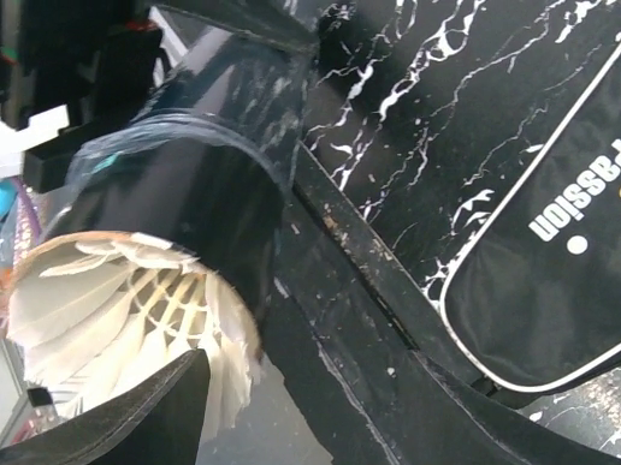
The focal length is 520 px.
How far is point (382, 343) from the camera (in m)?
0.411
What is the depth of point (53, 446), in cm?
7.9
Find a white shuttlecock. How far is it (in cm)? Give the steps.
Location: (118, 300)
Endpoints: (10, 307), (260, 353)
Size in pixels = sqrt((260 - 10)^2 + (353 - 307)^2) = 254 px
Physical size: about 6.2 cm
Depth = focal length * physical size / size in pixels = 520 * 6.2 / 254 = 12.7 cm
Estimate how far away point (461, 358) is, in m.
0.382
